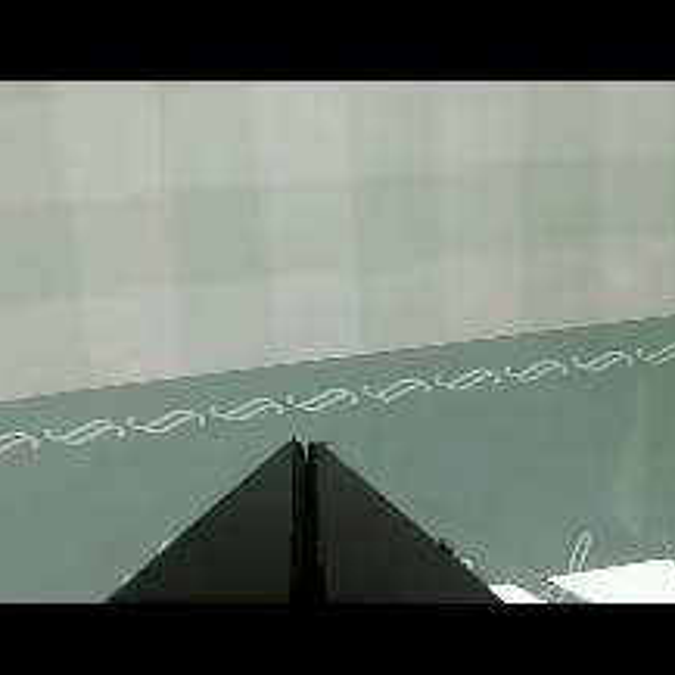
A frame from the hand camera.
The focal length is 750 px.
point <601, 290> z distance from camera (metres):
0.37
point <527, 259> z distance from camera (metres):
0.36
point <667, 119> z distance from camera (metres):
0.37
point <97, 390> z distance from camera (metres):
0.32
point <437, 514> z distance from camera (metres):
0.36
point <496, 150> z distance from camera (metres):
0.35
